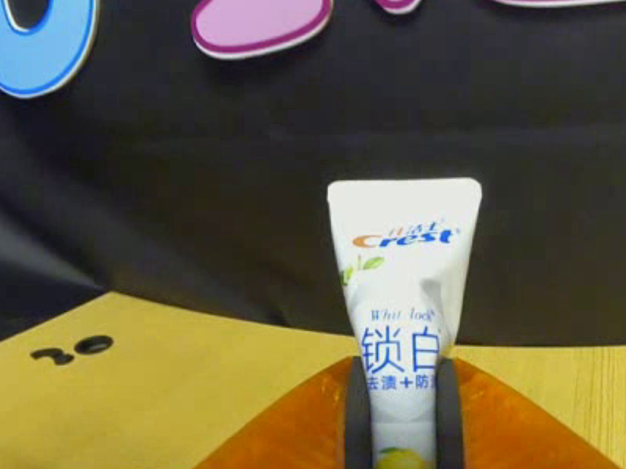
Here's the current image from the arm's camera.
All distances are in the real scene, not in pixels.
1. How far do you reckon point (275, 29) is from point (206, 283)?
It's about 14.3 inches.
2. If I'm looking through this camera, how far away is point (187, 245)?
Point (187, 245) sits about 21.8 inches away.
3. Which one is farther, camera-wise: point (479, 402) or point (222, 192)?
Looks like point (222, 192).
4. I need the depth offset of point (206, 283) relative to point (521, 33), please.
Roughly 12.8 inches.
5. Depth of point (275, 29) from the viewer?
Close to 12.9 inches.
